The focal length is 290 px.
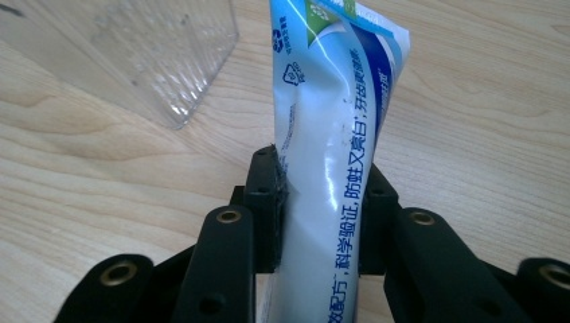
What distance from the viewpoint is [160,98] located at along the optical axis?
14.4 cm

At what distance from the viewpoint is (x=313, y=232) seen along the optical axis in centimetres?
7.8

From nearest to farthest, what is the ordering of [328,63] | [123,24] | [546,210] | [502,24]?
[328,63]
[123,24]
[546,210]
[502,24]

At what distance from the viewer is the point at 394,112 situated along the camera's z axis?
6.62 inches

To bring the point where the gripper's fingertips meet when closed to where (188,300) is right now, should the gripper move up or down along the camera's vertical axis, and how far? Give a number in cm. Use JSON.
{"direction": "down", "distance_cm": 1.7}

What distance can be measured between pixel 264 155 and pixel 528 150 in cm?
14.9

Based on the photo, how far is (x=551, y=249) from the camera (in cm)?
14.0

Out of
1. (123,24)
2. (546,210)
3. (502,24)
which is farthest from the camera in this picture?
(502,24)

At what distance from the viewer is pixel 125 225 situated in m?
0.158

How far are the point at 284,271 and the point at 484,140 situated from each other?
0.141m

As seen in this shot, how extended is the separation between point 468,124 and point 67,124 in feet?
0.781

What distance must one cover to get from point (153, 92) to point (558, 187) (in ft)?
0.681

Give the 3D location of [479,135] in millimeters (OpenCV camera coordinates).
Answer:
(108, -14, 160)

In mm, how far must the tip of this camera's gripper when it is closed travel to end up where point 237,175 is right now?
61

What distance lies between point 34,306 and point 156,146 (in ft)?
0.330

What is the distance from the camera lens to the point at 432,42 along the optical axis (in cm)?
18.1

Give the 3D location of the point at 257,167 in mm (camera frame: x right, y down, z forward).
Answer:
(-8, 2, 92)

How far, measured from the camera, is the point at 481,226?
0.146 m

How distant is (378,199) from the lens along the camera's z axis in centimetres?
7.7

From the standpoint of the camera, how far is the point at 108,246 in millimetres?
155

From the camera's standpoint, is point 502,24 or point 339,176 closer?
point 339,176

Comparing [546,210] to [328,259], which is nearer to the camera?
[328,259]

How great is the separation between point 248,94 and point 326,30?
106 millimetres

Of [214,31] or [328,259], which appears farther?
[214,31]

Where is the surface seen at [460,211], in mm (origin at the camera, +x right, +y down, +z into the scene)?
(90, 26, 149)

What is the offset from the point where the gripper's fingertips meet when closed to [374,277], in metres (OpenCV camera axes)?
(0.035, 0.050, 0.030)

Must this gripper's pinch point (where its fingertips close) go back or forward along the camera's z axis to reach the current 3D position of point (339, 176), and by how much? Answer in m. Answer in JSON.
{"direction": "back", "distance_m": 0.037}
